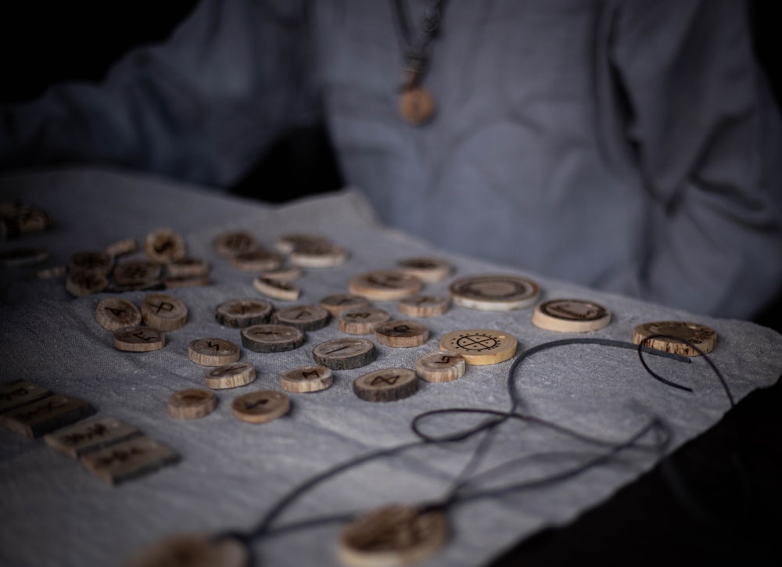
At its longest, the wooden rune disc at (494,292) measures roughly 4.9 centimetres.
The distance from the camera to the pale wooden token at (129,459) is 41.8 centimetres.
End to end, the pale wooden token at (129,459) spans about 3.7 centimetres.
